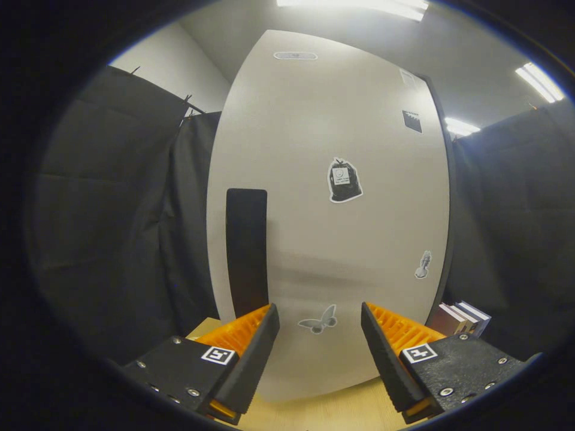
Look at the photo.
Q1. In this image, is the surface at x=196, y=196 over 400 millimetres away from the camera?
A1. yes

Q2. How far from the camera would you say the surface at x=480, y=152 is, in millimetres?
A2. Maybe 663 millimetres.

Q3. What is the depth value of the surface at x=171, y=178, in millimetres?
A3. 874 millimetres or so.

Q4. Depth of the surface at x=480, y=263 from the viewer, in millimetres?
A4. I'd say 632 millimetres.

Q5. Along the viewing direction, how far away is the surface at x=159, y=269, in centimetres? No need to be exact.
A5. Roughly 74 centimetres.

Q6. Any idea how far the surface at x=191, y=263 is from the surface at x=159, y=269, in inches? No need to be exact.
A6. Roughly 7 inches.

